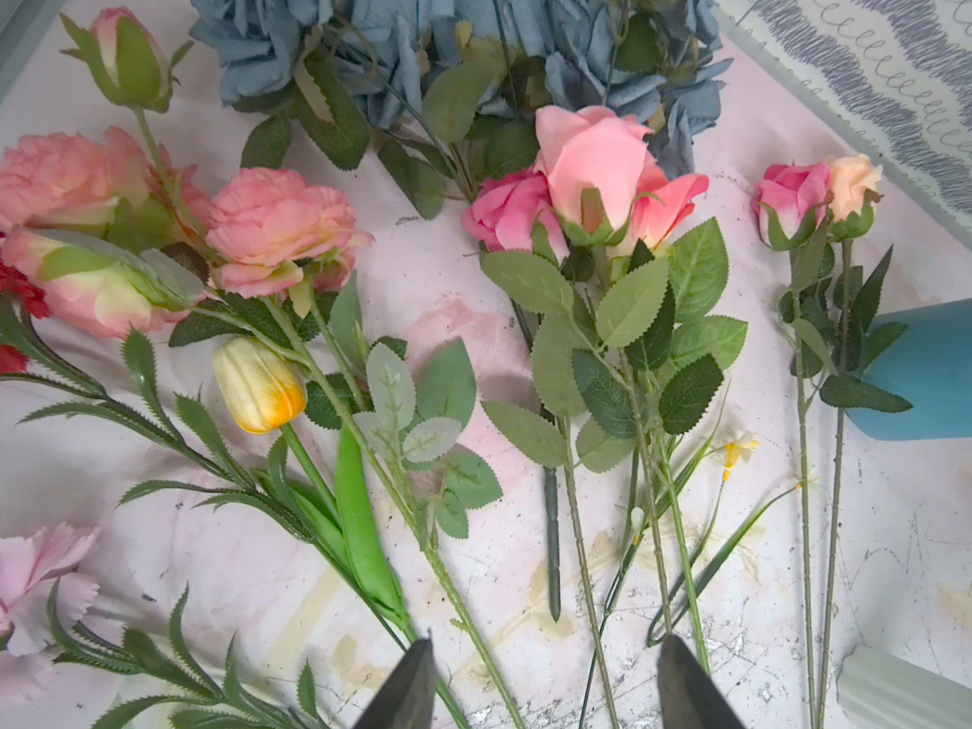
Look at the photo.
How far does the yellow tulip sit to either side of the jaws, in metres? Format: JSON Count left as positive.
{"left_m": 0.132}
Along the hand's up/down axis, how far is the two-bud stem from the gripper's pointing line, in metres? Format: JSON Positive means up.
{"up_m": 0.063}
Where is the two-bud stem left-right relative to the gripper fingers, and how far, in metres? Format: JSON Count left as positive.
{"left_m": -0.191}
